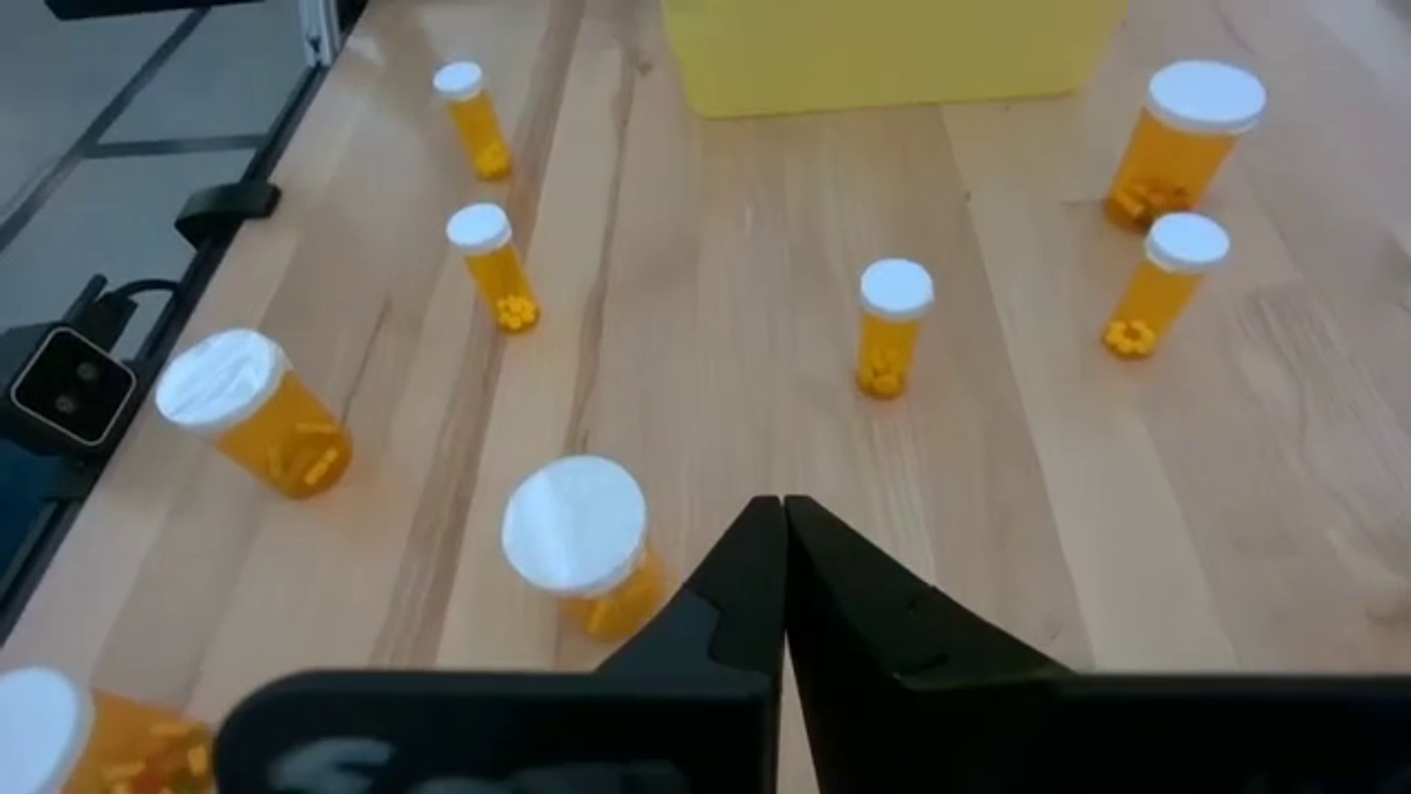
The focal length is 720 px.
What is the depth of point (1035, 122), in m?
0.40
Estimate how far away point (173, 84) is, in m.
2.19
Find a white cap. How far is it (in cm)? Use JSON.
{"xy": [576, 514], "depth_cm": 21.9}
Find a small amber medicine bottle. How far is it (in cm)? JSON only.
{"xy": [1202, 111], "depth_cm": 29.5}
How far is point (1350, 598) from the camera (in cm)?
24.3
